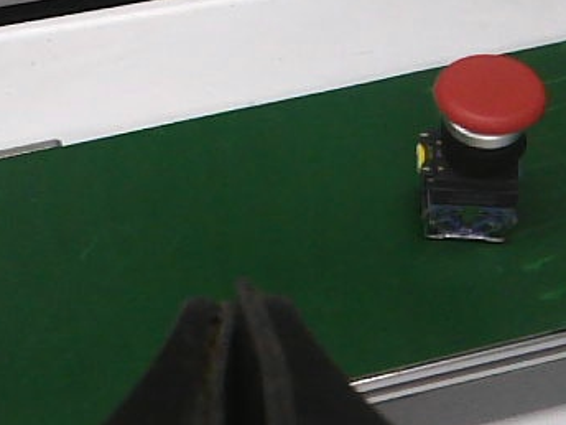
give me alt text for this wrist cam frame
A red push button on a black base stands on a green surface, with a dark gripper at the bottom edge.

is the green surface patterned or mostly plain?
mostly plain

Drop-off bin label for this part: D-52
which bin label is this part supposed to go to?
It goes to the bin labelled D-52.

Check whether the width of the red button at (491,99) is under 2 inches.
yes

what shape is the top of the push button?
round, like a mushroom cap

